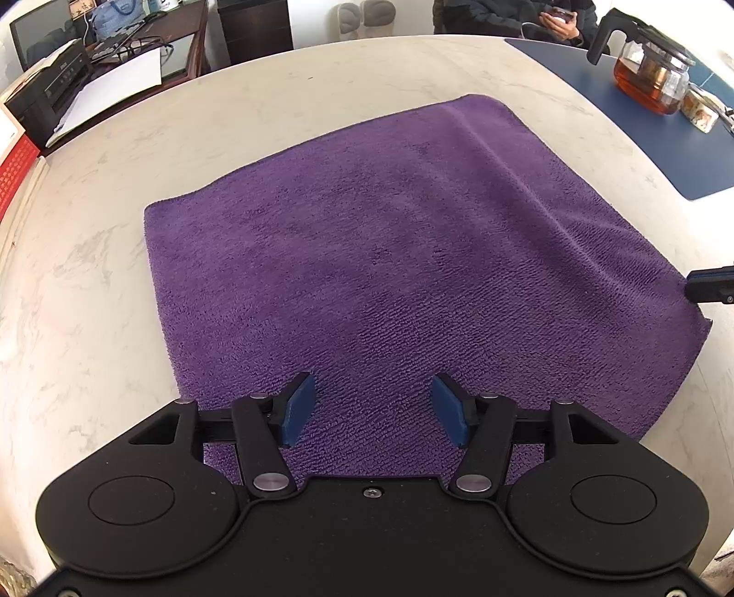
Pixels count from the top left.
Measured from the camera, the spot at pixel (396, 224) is 21 cm away.
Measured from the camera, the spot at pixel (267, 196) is 23 cm away.
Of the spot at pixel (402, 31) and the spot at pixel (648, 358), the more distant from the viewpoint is the spot at pixel (402, 31).
